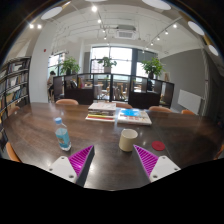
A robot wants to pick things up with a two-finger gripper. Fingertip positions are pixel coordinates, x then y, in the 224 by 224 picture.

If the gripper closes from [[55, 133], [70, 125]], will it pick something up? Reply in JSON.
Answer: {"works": false, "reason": "misses"}

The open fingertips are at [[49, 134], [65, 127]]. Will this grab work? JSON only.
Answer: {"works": false, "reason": "misses"}

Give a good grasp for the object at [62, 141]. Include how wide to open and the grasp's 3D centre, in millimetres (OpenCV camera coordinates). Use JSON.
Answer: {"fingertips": [[52, 129], [67, 122]], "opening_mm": 84, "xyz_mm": [-234, 64, 338]}

